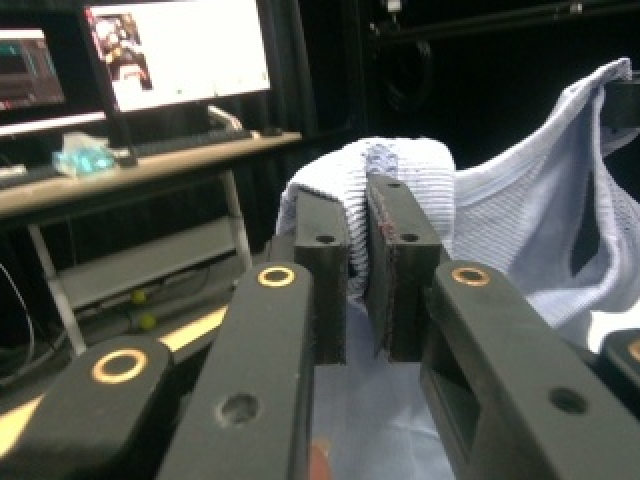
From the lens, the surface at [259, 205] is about 203.1 cm away.
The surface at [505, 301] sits 7.0 cm from the camera.
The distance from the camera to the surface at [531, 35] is 110.0 cm.
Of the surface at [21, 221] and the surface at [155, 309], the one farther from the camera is the surface at [155, 309].
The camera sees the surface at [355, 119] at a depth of 154.6 cm.
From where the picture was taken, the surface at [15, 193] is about 112.4 cm away.
